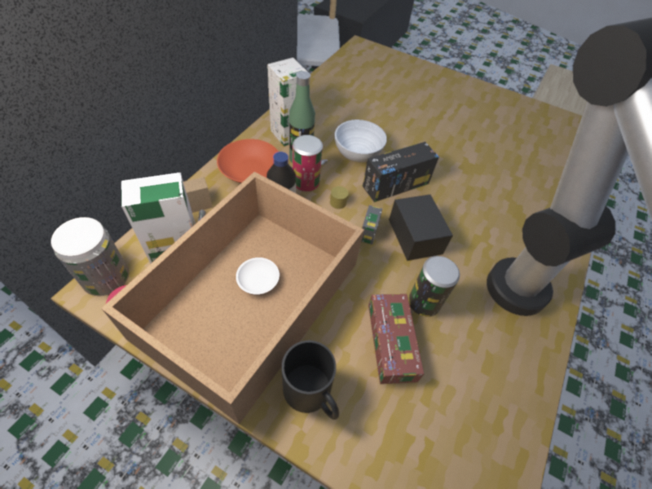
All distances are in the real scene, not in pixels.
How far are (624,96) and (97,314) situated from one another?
0.888 meters

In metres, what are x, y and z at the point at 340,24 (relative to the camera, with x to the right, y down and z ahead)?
(0.080, -1.226, 2.279)

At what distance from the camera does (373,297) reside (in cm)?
77.0

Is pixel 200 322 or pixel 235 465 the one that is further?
pixel 235 465

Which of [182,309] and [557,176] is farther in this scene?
[557,176]

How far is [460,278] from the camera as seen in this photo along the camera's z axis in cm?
86.3

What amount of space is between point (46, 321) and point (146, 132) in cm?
58.3

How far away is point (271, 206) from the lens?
0.872 metres

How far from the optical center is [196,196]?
34.83 inches

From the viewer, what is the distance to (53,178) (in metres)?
0.941

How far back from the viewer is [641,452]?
1.350 meters

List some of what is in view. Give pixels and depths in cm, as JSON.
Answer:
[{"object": "box", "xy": [157, 211], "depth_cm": 71.1}, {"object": "bowl", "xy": [245, 159], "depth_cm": 102.6}]

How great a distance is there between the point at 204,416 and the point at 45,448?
468mm

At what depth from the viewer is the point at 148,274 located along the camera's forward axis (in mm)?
682

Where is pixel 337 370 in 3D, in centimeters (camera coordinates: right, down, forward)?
(2.0, 22.4, 72.8)

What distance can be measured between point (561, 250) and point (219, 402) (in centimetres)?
58.5

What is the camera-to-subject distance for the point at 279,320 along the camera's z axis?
773 mm

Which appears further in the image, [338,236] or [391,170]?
[391,170]
